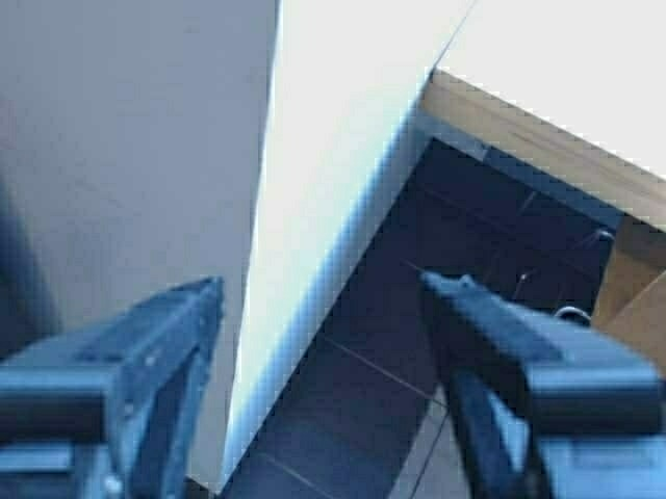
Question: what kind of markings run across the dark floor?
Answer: thin light straight lines

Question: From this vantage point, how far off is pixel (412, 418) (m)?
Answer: 1.37 meters.

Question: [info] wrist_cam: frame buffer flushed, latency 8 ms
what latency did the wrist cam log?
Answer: 8 ms

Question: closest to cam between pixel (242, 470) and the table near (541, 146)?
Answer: The table near (541, 146).

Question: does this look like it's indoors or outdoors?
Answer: indoors

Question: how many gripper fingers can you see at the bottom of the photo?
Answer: two

